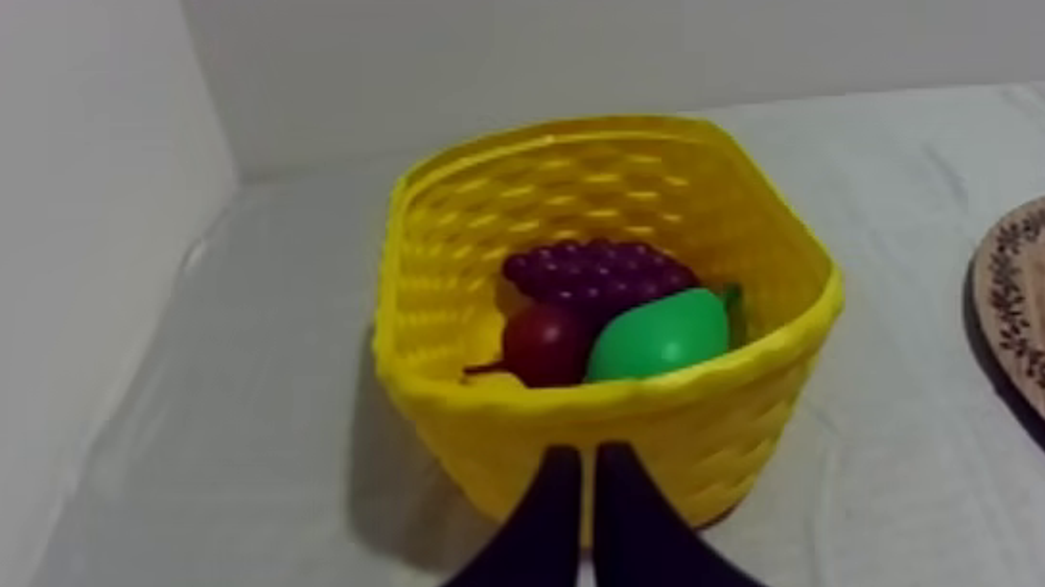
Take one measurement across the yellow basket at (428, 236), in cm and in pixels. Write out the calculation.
True size ≈ 18.7 cm
Edges: (375, 315), (831, 324)
Size in the image = √((831 − 375)² + (324 − 315)²) = 456 px
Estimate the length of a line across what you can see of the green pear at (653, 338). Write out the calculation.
True size ≈ 7.4 cm
Edges: (589, 360), (725, 315)
Size in the image = √((725 − 589)² + (360 − 315)²) = 143 px
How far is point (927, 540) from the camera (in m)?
0.29
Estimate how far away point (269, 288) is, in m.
0.56
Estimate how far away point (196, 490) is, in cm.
39.5
